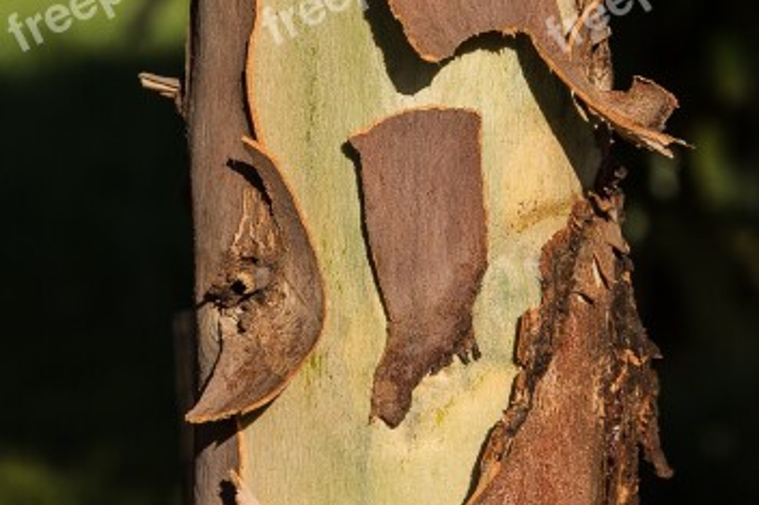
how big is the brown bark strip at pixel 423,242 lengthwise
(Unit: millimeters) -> 113 millimeters
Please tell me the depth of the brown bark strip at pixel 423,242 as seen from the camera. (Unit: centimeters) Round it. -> 102 centimeters
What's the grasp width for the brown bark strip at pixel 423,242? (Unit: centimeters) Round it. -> 4 centimeters
